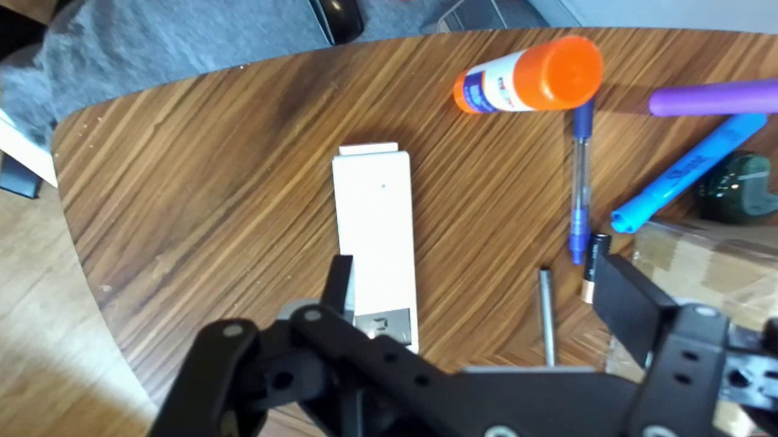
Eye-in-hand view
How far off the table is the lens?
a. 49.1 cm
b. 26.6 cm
b
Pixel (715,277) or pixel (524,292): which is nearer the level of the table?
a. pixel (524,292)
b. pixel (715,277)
a
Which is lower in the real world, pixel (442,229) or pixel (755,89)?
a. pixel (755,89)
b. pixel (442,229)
b
